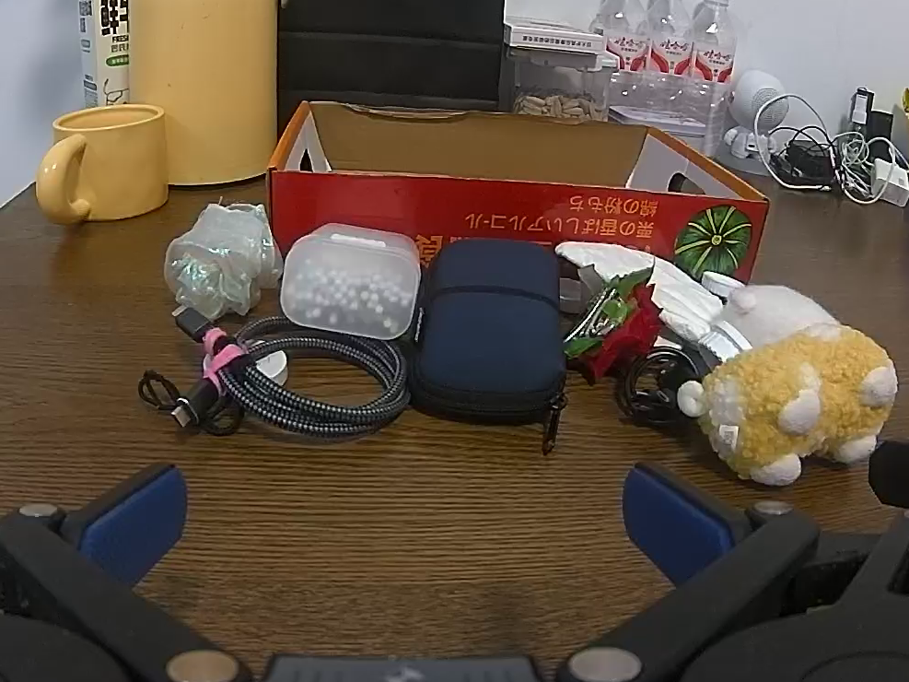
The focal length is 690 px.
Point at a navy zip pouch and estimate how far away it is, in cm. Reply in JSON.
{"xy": [489, 335], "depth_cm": 31.8}
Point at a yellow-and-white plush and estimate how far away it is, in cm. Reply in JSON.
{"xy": [793, 410], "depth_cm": 24.4}
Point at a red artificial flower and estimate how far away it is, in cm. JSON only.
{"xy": [617, 342], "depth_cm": 32.6}
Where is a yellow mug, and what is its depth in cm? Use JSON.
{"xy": [105, 177], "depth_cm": 49.1}
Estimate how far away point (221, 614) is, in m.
0.201
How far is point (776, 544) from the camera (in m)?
0.081
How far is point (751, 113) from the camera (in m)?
0.779
